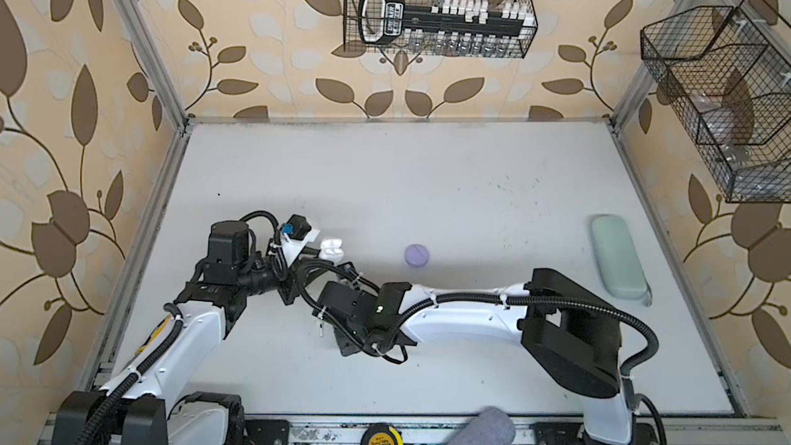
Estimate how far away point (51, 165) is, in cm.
79.2
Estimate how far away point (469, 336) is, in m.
0.539
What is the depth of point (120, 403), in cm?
44.0
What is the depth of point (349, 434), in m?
0.767
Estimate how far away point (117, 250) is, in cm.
99.8
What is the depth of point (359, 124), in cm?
123.6
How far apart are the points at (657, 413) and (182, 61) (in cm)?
118.1
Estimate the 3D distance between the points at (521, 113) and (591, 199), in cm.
30.0
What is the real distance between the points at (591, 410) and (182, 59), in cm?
108.1
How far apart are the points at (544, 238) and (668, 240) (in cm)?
30.4
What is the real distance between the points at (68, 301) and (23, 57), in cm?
43.1
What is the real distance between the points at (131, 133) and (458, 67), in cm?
78.5
